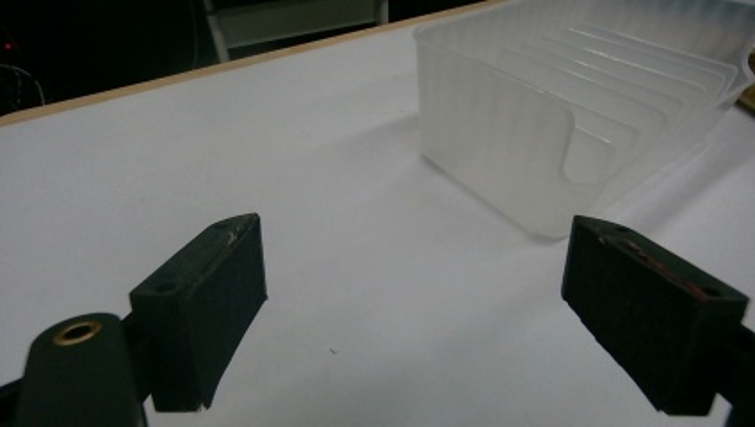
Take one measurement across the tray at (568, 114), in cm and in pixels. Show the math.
Physical size ≈ 22.8 cm
Edge pixels: (421, 119), (720, 119)
Size in pixels = 720 - 421 = 299 px
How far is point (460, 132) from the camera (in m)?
0.25
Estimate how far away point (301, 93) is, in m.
0.39
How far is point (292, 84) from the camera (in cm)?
40.2
